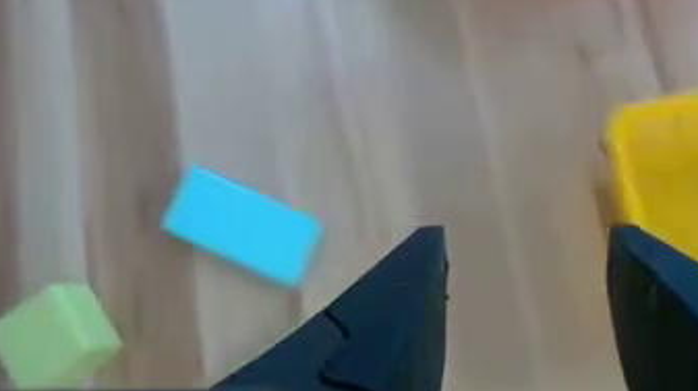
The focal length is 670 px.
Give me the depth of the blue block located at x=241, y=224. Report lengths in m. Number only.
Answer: 0.295
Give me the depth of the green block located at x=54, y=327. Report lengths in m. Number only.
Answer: 0.281
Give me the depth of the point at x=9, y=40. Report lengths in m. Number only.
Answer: 0.337
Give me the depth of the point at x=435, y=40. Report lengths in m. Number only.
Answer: 0.313
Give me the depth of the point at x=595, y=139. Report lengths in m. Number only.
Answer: 0.297
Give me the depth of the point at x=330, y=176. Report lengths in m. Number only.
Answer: 0.309
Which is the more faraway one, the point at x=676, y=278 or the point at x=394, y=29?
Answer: point at x=394, y=29
